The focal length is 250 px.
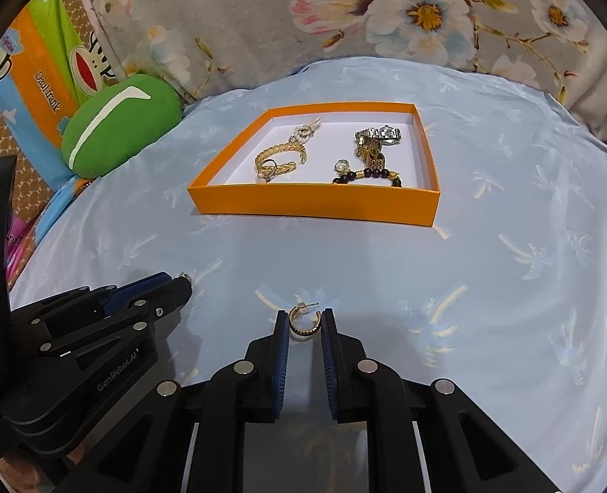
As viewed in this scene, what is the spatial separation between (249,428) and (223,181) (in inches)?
9.15

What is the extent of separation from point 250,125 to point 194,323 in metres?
0.255

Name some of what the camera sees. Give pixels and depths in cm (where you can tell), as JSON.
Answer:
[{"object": "orange tray", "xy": [313, 205], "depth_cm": 18.6}, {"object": "colourful cartoon pillow", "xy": [47, 84]}, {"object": "green cushion", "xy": [119, 123], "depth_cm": 43.7}]

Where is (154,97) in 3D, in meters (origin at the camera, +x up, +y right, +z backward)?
(0.384, -0.380, -0.478)

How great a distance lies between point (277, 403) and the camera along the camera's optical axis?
6.8 centimetres

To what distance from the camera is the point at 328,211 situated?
0.187 metres

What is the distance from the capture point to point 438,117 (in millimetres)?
290

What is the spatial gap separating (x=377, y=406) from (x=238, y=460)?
4.0cm

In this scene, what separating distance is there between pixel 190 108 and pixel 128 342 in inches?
26.29

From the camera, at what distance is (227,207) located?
0.213m

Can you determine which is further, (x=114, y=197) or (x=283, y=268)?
(x=114, y=197)

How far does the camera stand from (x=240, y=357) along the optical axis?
129mm

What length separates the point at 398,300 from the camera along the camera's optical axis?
136 mm

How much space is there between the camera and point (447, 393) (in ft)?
0.193

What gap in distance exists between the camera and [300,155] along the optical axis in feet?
0.861

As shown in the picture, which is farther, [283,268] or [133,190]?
[133,190]

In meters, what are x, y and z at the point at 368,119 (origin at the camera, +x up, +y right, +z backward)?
(0.175, 0.089, -0.306)

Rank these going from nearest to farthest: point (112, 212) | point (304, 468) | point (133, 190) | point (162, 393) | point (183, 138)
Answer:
point (162, 393) < point (304, 468) < point (112, 212) < point (133, 190) < point (183, 138)
